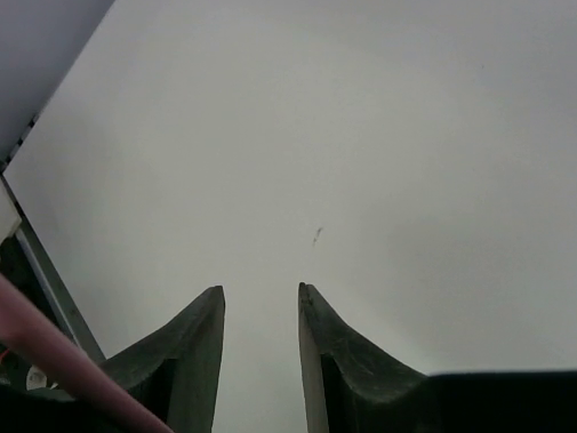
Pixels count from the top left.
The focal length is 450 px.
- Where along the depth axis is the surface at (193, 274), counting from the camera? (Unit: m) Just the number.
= 0.337
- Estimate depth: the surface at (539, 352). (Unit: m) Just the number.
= 0.209
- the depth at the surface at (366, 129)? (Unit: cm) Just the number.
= 30.1
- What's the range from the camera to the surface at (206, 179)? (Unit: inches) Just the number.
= 14.3
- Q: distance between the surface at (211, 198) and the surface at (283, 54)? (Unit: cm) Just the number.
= 12.8
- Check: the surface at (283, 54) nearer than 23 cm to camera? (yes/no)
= No.
